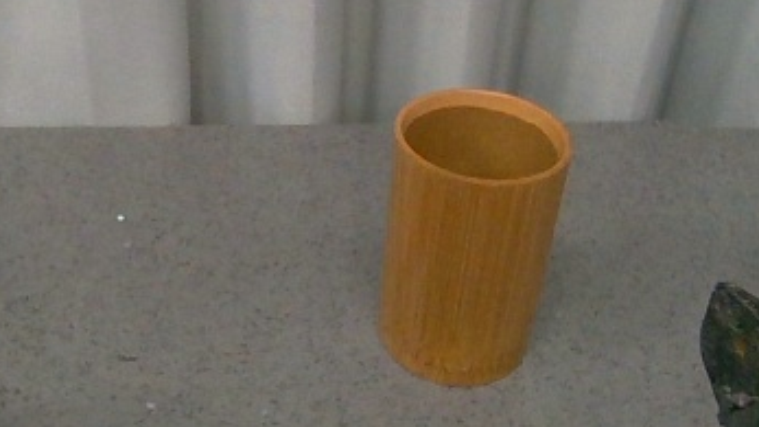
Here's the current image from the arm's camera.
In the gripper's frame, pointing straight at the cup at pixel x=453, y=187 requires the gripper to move down.
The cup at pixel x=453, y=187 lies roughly 282 mm from the fingertips.
